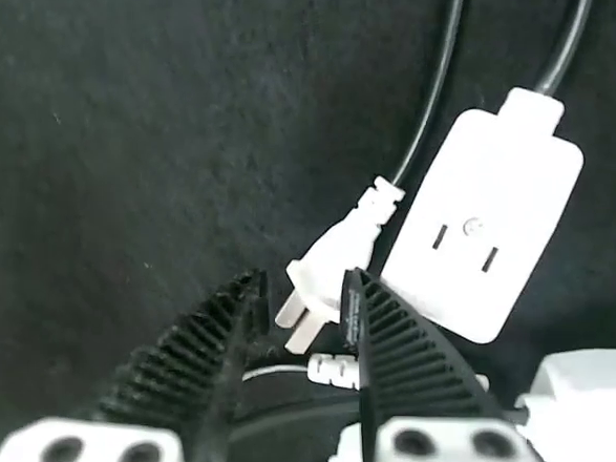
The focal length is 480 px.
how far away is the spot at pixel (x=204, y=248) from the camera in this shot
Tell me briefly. Measured from the camera, the spot at pixel (x=204, y=248) is 14.1 cm away.
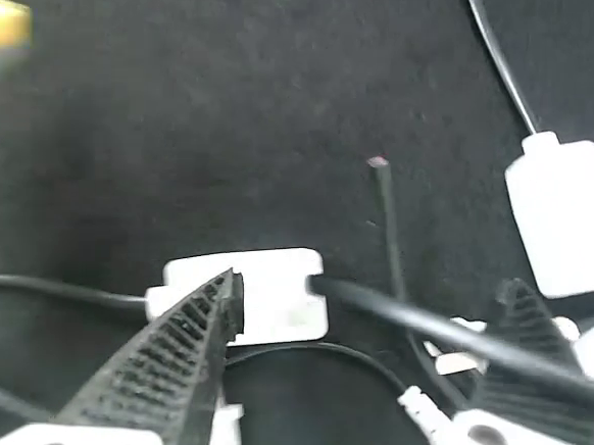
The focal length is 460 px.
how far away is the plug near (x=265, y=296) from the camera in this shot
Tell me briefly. Measured from the camera, the plug near (x=265, y=296) is 15.0 cm away.
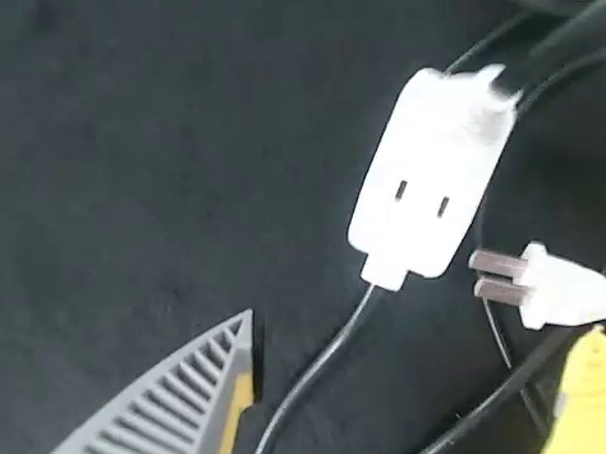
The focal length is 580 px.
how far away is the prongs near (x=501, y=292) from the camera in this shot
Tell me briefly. Measured from the camera, the prongs near (x=501, y=292) is 16.4 cm away.
